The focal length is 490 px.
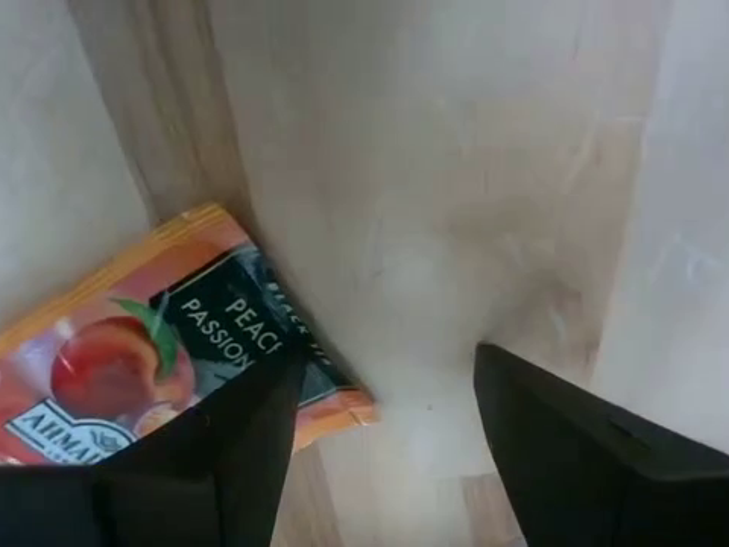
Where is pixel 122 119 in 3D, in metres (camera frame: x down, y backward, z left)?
(-0.021, -0.066, 0.033)

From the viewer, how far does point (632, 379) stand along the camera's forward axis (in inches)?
4.09

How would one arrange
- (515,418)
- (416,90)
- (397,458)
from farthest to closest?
1. (397,458)
2. (515,418)
3. (416,90)

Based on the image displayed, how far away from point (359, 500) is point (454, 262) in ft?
0.243

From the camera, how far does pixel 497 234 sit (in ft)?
0.264

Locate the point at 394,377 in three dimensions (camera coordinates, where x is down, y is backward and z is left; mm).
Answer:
(21, -99, -6)

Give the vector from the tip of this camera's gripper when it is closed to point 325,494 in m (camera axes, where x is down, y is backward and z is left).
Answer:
(0.036, -0.012, 0.014)

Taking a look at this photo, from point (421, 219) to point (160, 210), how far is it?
1.59 inches

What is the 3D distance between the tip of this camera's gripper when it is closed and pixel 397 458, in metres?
0.025

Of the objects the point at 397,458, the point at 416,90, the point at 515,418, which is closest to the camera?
the point at 416,90

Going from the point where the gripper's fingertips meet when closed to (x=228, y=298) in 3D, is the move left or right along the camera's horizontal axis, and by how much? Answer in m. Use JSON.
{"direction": "left", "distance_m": 0.028}

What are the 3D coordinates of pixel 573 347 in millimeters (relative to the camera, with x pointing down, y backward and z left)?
(14, -97, -40)

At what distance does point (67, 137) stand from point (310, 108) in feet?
0.112

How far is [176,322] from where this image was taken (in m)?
0.085

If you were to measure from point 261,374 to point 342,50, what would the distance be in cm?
5.4

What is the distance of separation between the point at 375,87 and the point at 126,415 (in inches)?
2.98

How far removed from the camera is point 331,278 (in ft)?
0.276

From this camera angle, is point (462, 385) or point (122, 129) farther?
point (462, 385)

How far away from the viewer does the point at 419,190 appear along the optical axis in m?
0.075

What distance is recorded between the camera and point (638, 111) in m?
0.071

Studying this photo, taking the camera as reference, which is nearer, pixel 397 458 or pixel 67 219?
pixel 67 219

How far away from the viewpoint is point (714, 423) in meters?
0.116

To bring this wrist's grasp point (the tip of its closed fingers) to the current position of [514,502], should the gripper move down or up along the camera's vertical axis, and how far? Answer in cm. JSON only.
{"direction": "down", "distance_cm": 2.2}

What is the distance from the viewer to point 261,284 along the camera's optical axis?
3.26 inches

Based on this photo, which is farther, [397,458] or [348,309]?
[397,458]

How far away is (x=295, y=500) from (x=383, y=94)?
3.94 inches

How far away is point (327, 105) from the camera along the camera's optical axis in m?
0.066
